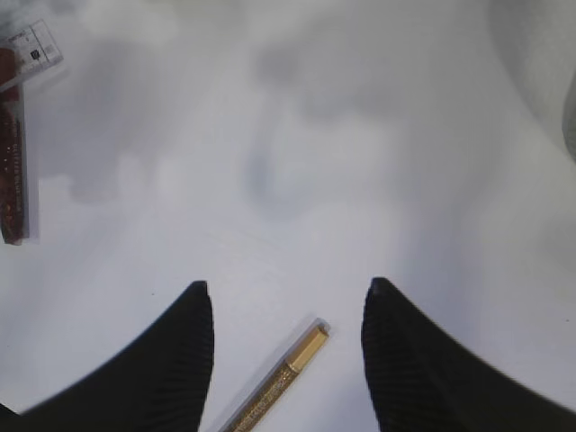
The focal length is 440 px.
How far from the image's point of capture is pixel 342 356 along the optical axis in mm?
309

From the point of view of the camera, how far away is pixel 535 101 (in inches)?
11.09

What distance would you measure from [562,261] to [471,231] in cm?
6.2

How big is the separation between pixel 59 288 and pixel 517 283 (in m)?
0.315

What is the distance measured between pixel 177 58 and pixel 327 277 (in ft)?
0.584

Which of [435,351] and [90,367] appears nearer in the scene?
[435,351]

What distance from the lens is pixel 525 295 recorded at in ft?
0.973

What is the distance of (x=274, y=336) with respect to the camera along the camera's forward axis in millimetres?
311

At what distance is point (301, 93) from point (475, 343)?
20.6 cm

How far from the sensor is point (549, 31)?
276 mm

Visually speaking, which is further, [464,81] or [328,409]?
[328,409]

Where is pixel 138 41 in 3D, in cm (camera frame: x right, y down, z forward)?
(-10.0, -10.3, 29.3)

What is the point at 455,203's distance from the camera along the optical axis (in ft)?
0.959

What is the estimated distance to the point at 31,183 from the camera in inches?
12.15

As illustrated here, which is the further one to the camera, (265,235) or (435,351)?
(265,235)

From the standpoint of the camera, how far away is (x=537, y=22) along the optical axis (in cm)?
27.6

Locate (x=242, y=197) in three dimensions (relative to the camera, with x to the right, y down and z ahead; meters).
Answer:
(-0.032, -0.001, 0.301)
